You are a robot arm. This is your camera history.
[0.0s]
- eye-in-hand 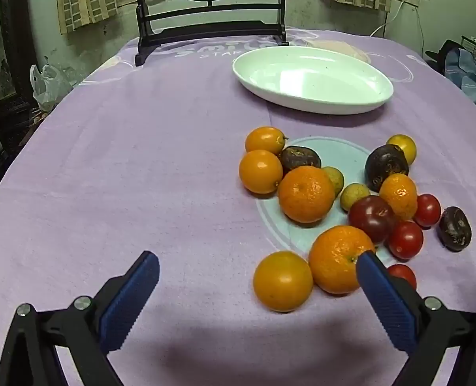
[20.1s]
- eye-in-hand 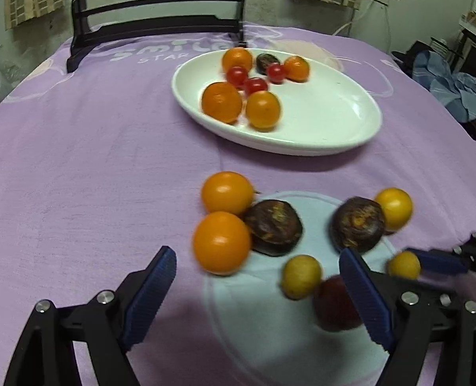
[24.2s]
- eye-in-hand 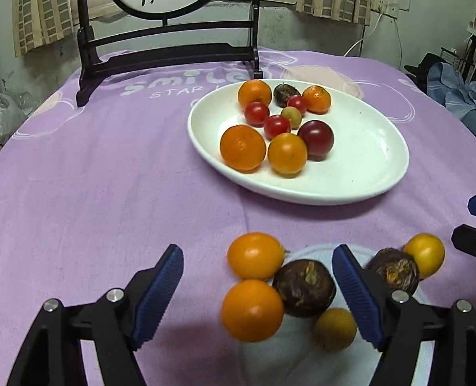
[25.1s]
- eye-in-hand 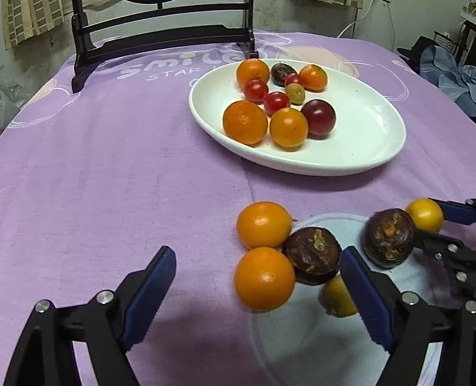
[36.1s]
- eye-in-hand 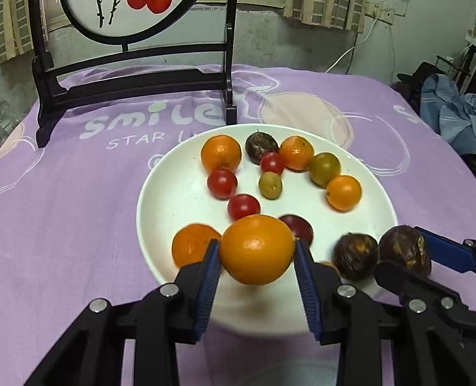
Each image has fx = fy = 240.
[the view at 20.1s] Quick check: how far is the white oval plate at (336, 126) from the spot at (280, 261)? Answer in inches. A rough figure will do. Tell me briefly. About 7 inches apart.
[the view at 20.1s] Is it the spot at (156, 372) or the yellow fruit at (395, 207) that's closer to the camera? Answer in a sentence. It's the spot at (156, 372).
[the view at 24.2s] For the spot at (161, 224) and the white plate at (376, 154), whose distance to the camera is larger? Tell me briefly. Farther: the white plate at (376, 154)
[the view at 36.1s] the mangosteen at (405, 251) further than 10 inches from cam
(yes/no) No.
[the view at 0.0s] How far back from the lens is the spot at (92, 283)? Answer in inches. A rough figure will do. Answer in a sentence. The spot at (92, 283) sits about 6 inches away.
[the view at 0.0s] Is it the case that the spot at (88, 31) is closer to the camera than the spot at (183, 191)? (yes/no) No.
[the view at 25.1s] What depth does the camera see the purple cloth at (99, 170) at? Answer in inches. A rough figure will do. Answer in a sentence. Its depth is about 8 inches.
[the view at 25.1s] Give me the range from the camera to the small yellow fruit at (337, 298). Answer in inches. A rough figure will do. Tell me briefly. Estimated at 5 inches.
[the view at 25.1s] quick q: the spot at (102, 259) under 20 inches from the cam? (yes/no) Yes.
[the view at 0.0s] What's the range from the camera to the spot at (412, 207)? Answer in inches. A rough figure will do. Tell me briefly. 6 inches, roughly.
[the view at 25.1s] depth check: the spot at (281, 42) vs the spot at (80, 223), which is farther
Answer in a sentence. It would be the spot at (281, 42).
